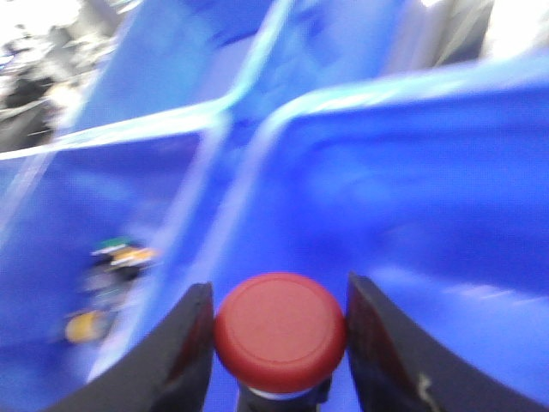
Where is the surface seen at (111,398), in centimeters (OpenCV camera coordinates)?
(-2.6, 3.1, 6.5)

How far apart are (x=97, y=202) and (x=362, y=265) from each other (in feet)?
1.316

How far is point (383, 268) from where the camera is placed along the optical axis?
0.322 m

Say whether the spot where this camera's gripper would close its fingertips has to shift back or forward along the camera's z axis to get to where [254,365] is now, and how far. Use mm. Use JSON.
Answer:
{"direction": "back", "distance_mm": 24}

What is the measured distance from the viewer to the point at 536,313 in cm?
25.0

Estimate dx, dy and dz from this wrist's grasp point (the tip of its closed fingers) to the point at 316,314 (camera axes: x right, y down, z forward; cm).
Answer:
(0.9, -0.3, -1.6)

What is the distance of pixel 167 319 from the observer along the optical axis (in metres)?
0.094

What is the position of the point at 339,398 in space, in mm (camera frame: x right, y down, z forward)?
(41, 134, 281)

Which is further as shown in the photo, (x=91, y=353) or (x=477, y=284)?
(x=91, y=353)

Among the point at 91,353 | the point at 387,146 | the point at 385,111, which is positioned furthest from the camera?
the point at 91,353

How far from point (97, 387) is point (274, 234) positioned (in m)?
0.190

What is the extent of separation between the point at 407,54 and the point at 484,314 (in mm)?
240

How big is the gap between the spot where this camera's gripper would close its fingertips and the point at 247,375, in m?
0.026

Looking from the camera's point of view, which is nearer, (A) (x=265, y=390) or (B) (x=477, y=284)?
(A) (x=265, y=390)

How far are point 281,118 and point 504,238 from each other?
15.9cm

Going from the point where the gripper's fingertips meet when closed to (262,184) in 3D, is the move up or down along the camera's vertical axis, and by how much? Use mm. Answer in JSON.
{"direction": "up", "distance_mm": 39}

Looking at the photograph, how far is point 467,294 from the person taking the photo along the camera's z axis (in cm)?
28.0

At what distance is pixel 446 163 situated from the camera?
218 mm

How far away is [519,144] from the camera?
18.3 centimetres

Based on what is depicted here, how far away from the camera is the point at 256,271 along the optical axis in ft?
0.814

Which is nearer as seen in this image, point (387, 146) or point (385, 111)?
point (385, 111)

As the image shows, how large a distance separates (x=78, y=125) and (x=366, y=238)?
1.417 feet

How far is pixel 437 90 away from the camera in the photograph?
6.93 inches

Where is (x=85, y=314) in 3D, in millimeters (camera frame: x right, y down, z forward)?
(-237, 144, 521)

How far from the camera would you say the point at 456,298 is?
0.928 feet

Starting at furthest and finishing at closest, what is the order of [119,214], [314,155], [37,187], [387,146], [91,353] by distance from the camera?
[119,214] > [37,187] > [91,353] > [314,155] > [387,146]

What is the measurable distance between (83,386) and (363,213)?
262 mm
